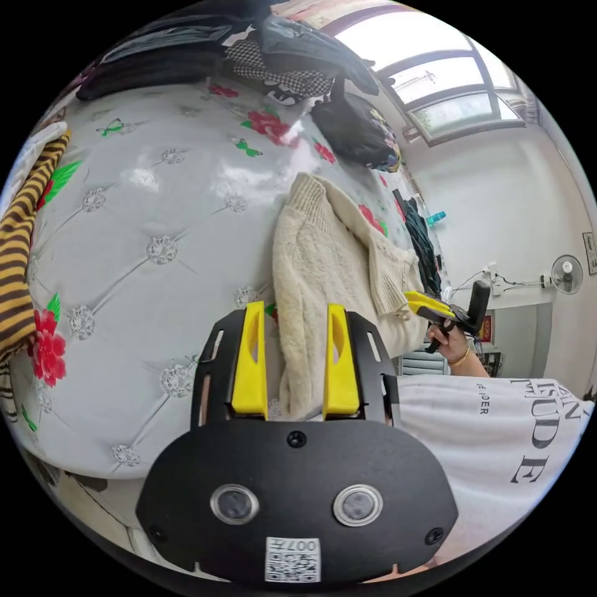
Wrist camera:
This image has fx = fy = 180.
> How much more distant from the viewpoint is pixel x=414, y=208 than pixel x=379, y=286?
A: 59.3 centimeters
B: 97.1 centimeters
A
